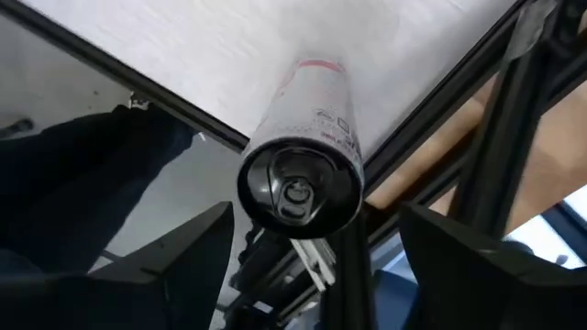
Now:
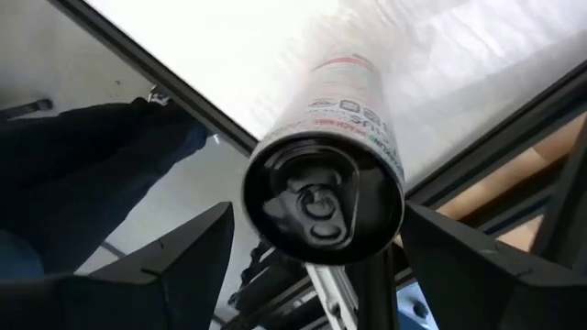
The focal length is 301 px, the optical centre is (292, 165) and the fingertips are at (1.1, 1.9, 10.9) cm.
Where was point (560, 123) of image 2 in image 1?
[473, 90]
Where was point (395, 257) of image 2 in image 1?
[367, 221]
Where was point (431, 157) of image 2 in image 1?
[380, 131]
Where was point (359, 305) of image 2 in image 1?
[334, 261]
